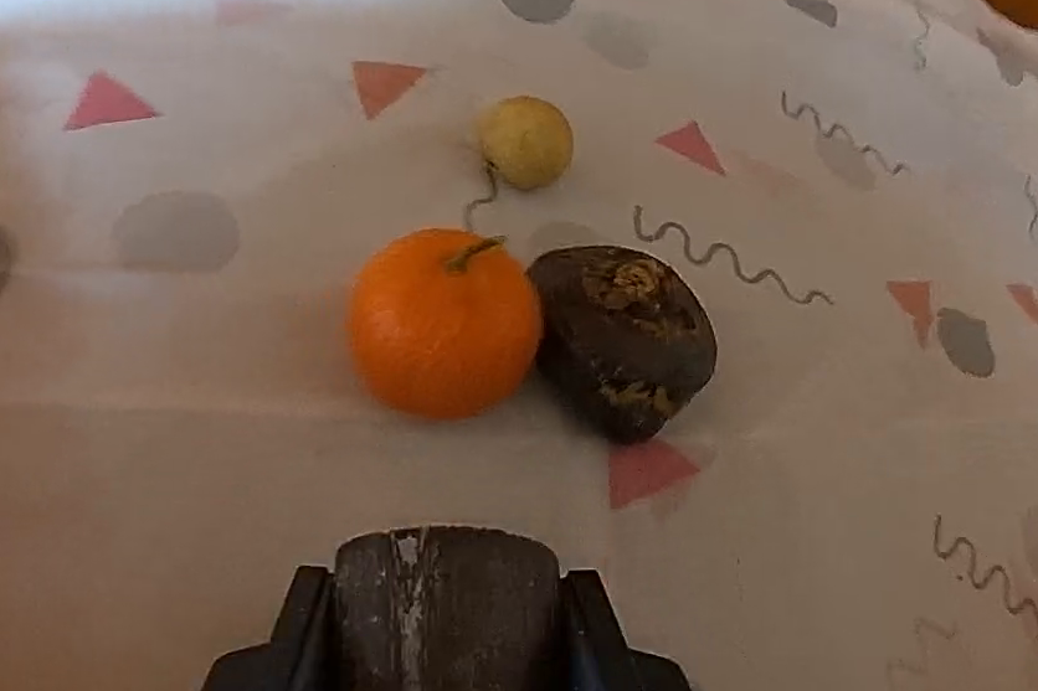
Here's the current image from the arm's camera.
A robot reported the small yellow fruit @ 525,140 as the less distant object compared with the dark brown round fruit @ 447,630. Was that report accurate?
no
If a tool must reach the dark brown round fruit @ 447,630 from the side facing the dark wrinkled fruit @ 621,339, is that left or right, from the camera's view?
right
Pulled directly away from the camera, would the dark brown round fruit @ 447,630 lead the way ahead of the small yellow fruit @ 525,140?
no
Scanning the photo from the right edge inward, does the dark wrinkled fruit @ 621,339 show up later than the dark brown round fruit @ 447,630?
no
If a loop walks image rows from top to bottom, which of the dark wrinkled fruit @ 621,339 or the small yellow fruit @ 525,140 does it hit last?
the dark wrinkled fruit
